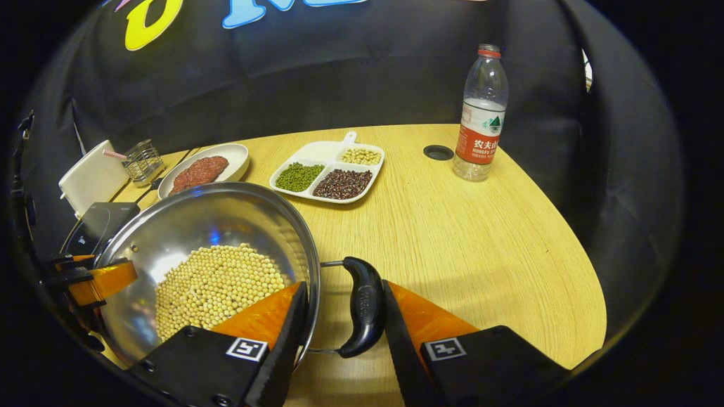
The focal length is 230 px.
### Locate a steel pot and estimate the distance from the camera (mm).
(210, 221), 223 millimeters

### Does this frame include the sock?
no

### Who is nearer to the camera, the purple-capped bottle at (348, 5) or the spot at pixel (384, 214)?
I can't answer that: there isn't a purple-capped bottle in the photo.

